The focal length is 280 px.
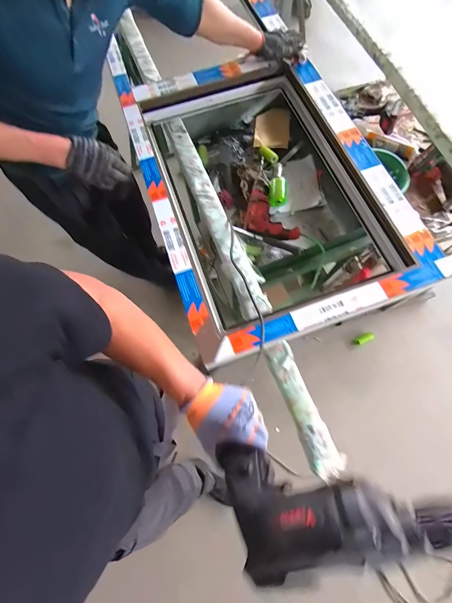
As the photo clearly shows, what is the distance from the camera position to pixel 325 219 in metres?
1.006

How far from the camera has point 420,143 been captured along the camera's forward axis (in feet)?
3.964

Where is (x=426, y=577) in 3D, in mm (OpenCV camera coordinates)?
(882, 1213, 1220)

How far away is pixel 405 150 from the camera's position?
116.3 centimetres

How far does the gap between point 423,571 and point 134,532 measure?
1484 mm

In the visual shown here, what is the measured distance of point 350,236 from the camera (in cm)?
91.0

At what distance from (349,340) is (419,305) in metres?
0.433

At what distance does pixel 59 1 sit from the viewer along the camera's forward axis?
496 mm

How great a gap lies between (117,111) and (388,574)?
7.376ft

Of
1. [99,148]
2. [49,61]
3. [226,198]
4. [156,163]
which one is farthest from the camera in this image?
[226,198]

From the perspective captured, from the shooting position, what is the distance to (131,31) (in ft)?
3.696

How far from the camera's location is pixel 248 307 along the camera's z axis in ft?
2.414

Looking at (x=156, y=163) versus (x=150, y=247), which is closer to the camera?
(x=156, y=163)

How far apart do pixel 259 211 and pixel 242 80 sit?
17.84 inches

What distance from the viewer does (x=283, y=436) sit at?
140.0cm

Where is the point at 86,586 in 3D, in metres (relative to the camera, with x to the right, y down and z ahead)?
(-0.153, 0.311, 0.303)

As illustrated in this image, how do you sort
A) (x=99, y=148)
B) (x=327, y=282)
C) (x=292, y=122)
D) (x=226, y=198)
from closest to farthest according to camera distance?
1. (x=99, y=148)
2. (x=226, y=198)
3. (x=292, y=122)
4. (x=327, y=282)

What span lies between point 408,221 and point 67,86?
898 mm

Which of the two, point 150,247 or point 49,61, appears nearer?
point 49,61

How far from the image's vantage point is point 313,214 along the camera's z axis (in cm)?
101.4

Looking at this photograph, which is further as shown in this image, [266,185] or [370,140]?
[370,140]

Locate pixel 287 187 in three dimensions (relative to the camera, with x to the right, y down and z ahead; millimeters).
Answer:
(223, -411, 1003)

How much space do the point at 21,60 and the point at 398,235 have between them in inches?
35.61
